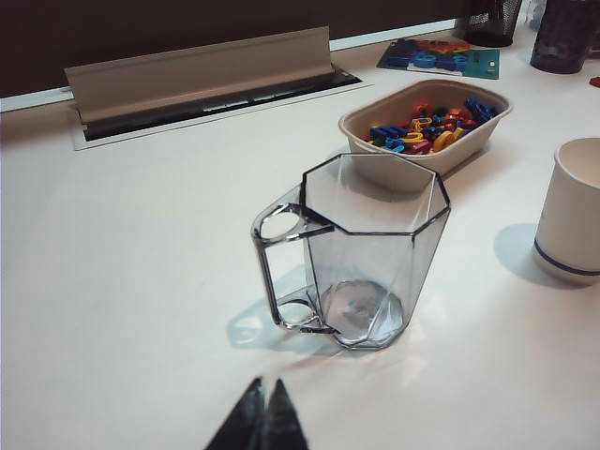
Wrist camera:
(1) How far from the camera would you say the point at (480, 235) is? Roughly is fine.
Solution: 0.35 m.
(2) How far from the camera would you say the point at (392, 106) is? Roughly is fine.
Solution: 0.46 m.
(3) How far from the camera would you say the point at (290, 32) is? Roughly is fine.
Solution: 0.62 m.
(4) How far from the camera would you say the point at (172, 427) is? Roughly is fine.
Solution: 0.23 m.
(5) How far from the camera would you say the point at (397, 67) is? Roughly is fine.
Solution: 0.66 m.
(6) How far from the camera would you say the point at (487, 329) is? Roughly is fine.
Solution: 0.28 m.
